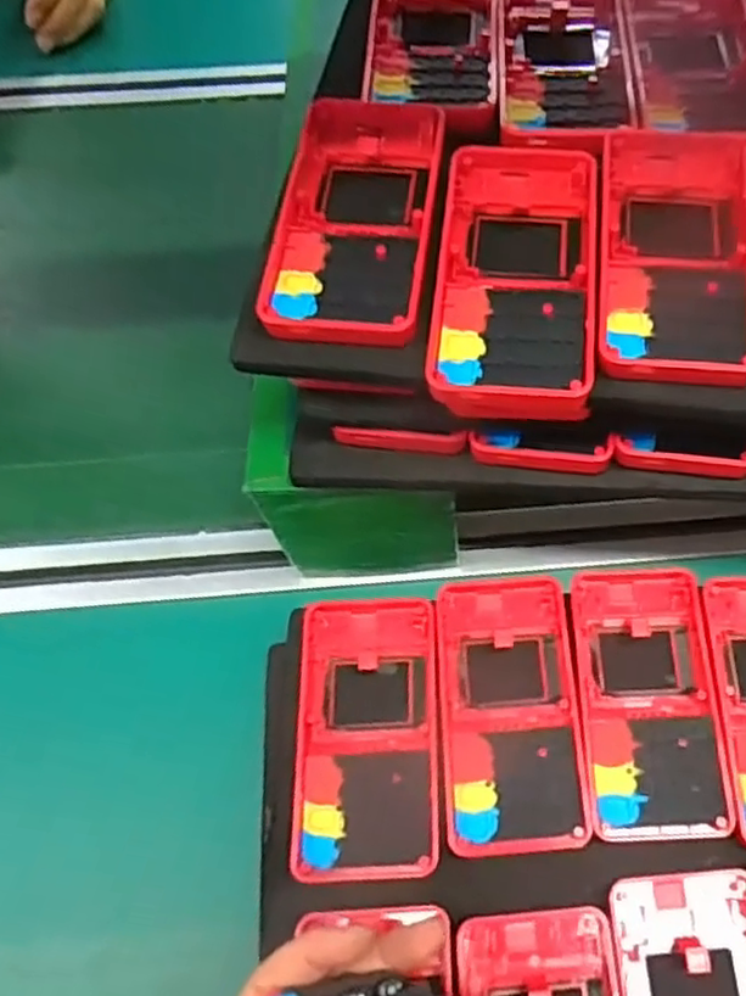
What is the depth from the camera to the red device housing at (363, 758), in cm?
35.4
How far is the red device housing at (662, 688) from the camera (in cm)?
36.4
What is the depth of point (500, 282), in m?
0.307
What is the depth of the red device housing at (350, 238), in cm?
33.0
